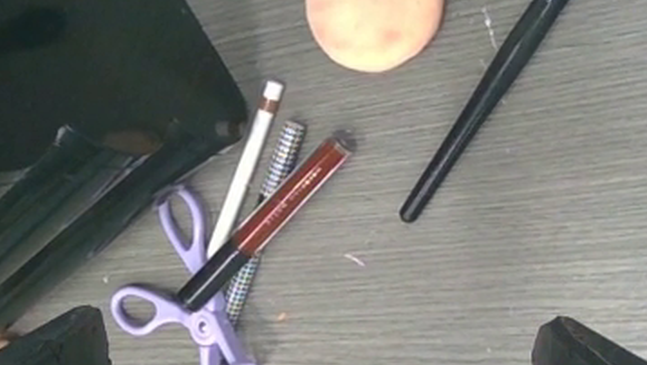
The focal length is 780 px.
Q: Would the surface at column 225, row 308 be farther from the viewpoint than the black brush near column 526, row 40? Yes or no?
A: Yes.
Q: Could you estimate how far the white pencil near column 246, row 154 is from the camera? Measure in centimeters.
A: 36.2 centimeters.
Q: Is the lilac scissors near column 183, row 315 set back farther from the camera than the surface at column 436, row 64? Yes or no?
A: Yes.
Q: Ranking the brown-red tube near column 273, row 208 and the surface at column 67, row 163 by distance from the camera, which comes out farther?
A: The brown-red tube near column 273, row 208.
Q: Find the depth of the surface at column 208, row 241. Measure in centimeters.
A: 37.8 centimeters.
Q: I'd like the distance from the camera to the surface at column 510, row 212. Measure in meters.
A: 0.317 meters.
